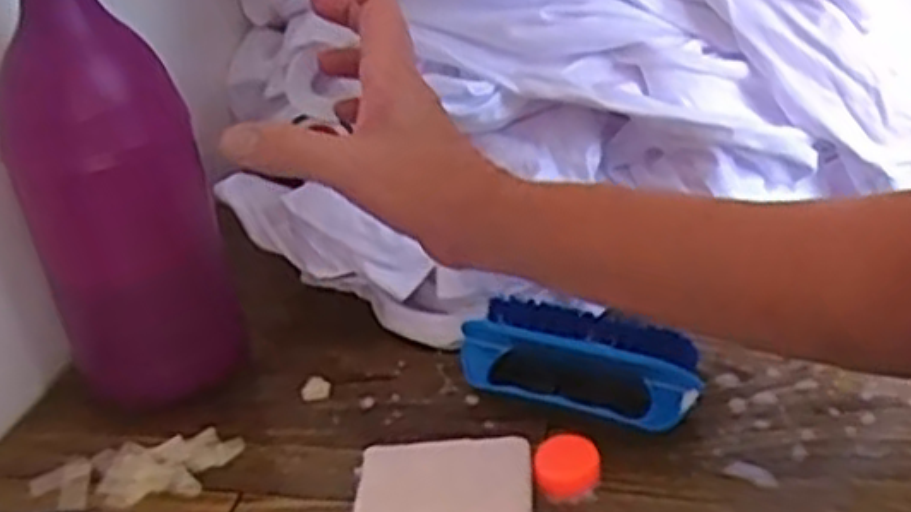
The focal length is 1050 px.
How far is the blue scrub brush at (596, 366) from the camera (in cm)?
54.3
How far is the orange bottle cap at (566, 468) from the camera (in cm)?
50.3
